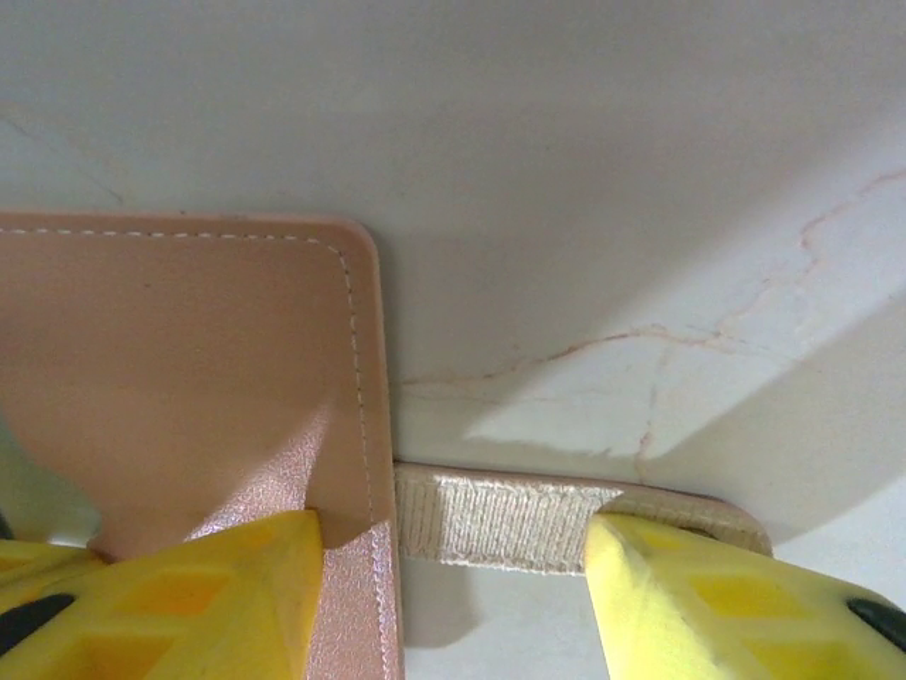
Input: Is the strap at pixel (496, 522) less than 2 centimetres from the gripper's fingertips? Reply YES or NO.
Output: YES
